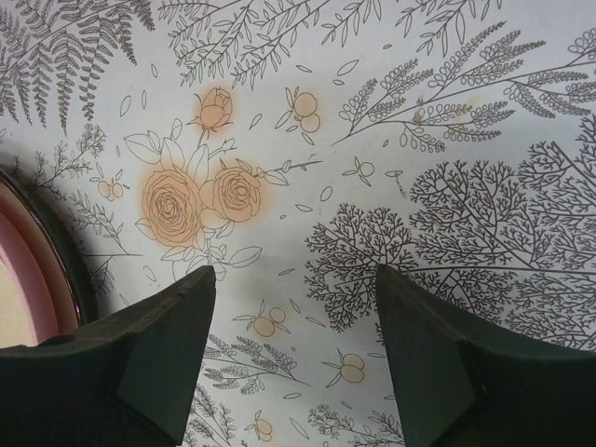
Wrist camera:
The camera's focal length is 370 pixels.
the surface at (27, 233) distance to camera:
20.0 cm
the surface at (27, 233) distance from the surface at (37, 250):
1.1 cm
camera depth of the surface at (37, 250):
20.0 cm
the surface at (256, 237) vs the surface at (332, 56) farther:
The surface at (256, 237)
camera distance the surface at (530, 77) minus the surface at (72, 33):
-7.3 cm
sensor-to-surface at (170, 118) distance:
17.7 cm
